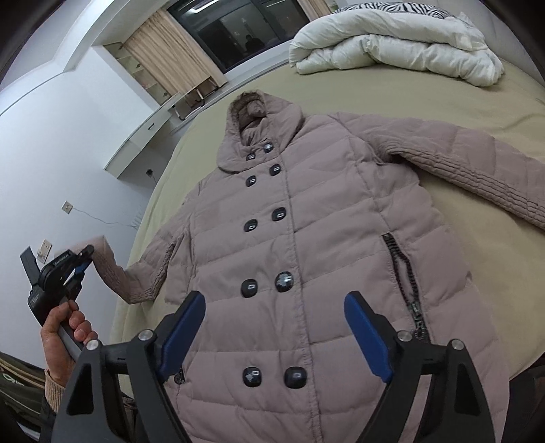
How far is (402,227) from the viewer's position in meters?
0.202

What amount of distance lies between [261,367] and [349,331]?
0.105m

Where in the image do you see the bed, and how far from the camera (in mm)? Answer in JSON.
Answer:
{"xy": [443, 211], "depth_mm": 191}

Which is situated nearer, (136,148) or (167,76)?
(136,148)

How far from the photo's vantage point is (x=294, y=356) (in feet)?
0.626

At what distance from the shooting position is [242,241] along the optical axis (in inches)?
12.53

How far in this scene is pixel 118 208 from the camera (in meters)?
1.828

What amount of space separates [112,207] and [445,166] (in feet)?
8.232

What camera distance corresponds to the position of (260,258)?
11.03 inches

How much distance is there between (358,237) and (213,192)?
1.137ft

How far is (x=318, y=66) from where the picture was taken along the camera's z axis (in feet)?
2.397

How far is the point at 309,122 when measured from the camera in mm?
401

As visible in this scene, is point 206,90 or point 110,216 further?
point 206,90

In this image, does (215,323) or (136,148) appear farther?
(136,148)

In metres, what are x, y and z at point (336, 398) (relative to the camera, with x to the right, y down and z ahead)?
(0.060, 0.153, 0.145)

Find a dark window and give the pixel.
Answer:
(231, 31)

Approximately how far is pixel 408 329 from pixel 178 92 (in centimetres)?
362.5

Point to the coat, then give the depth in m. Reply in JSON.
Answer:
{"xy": [306, 238], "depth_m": 0.261}

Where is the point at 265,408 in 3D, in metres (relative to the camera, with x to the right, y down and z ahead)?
(-0.007, 0.186, 0.168)

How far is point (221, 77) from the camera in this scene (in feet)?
8.117
